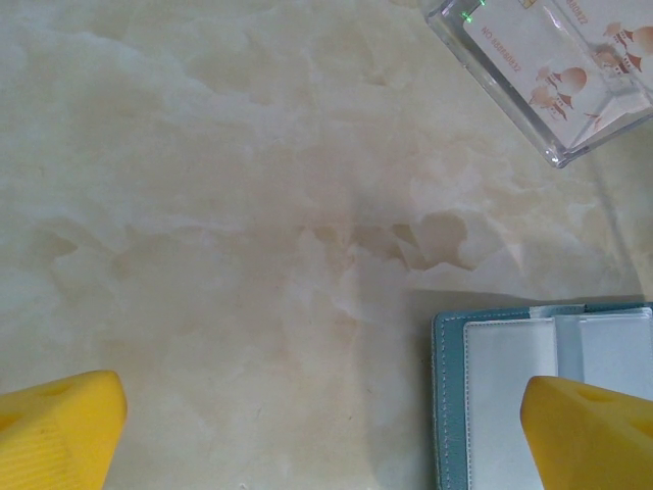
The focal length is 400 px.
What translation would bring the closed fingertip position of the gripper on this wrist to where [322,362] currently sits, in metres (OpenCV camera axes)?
(0.000, 0.011, 0.065)

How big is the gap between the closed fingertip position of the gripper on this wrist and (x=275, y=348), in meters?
0.06

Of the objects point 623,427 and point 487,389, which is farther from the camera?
point 487,389

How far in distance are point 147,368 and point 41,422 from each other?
71 mm

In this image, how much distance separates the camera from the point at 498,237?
0.644 ft

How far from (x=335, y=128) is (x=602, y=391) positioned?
0.433ft

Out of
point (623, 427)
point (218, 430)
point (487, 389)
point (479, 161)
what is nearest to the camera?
point (623, 427)

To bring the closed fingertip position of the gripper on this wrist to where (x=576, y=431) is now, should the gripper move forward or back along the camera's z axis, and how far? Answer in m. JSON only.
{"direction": "back", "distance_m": 0.018}

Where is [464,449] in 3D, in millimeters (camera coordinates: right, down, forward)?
(59, 81, 161)

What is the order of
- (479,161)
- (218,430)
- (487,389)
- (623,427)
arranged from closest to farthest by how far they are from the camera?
(623,427)
(218,430)
(487,389)
(479,161)

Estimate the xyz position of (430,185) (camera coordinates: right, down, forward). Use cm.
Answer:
(5.1, -2.9, 18.6)

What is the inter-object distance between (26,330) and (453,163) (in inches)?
7.22

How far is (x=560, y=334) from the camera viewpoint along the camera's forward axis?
0.622 ft

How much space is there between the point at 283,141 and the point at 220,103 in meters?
0.03

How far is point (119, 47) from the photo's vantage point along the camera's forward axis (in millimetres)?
146

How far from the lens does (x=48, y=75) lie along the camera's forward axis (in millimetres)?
137

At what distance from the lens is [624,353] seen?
20.3cm

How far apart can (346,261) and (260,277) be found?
0.120 feet

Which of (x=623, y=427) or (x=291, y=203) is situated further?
(x=291, y=203)

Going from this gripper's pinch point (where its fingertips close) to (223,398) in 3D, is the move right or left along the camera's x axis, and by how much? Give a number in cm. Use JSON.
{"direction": "left", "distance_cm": 3.5}

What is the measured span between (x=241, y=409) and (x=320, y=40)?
0.15 m

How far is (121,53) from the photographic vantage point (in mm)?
146

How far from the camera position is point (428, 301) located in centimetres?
17.8

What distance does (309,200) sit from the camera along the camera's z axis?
16.5cm

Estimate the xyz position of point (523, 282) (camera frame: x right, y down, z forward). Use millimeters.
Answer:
(101, 17, 198)

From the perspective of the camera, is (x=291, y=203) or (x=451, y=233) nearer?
(x=291, y=203)

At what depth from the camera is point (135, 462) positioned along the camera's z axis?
0.13 m
